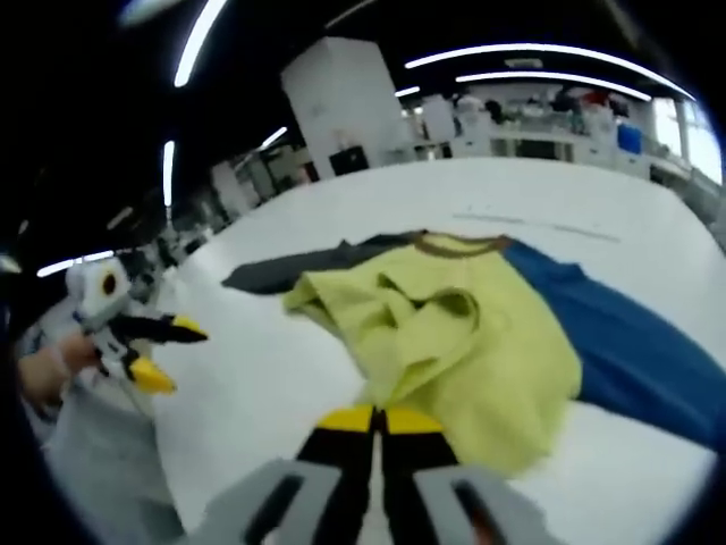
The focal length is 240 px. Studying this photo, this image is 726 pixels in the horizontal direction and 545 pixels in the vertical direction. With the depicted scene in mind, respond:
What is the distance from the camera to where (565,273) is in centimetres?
19.3

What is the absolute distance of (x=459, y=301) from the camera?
17.2 centimetres

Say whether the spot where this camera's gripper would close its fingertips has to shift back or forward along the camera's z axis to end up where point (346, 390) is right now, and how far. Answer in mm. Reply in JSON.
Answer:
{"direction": "forward", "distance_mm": 56}

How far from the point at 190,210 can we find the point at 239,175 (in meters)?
1.41

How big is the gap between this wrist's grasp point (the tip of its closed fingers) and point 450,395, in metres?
0.05

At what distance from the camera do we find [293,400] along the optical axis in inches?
7.39

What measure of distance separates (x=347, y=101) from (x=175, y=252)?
4472 millimetres

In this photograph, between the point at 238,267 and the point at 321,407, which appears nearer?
the point at 321,407

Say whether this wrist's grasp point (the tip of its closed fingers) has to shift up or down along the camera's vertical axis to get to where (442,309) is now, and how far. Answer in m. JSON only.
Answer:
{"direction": "up", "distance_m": 0.043}

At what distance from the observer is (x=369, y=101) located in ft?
7.33

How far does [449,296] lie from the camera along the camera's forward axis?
0.18m

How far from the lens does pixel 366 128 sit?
234.9 centimetres

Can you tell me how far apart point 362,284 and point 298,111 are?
132.14 inches

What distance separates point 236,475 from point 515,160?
1.04 metres

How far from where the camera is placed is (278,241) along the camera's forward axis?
0.59 m

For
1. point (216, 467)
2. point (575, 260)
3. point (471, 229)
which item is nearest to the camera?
point (216, 467)

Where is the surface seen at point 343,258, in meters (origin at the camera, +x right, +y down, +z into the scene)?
(-0.048, -0.054, 0.364)

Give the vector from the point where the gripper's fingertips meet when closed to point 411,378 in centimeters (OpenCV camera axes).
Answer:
(1.0, -0.6, 0.2)

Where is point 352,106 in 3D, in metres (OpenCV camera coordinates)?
(-0.260, -2.197, 2.147)

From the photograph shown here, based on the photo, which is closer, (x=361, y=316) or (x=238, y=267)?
(x=361, y=316)

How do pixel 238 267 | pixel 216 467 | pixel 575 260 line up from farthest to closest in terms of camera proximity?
pixel 238 267 > pixel 575 260 > pixel 216 467

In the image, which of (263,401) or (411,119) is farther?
(411,119)

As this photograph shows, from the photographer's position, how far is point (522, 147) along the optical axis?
6.990 feet

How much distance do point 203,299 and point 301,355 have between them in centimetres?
40.9

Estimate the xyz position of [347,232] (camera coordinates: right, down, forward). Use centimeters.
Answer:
(-5.4, -12.3, 46.5)

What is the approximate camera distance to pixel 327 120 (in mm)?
2319

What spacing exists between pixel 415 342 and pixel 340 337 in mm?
101
